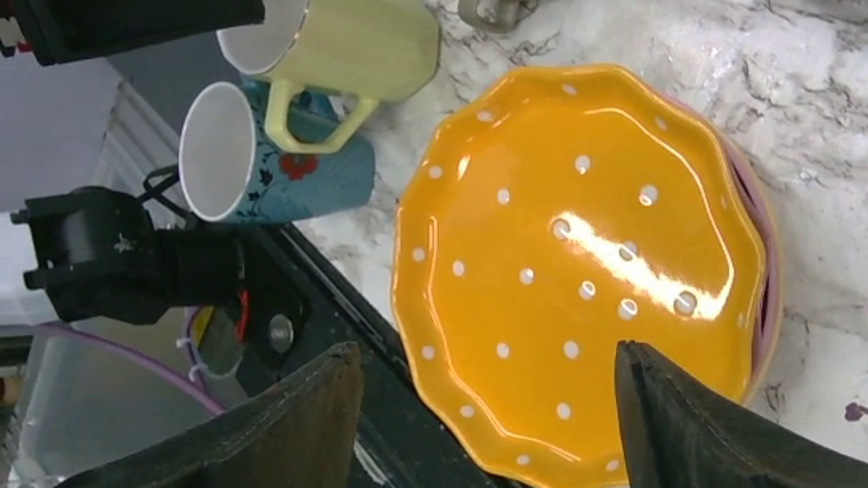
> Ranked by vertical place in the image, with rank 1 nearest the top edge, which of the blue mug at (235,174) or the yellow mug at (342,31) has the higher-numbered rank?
the blue mug
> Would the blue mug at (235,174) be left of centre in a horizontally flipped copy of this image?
no
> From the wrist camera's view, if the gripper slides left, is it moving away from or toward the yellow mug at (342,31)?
toward
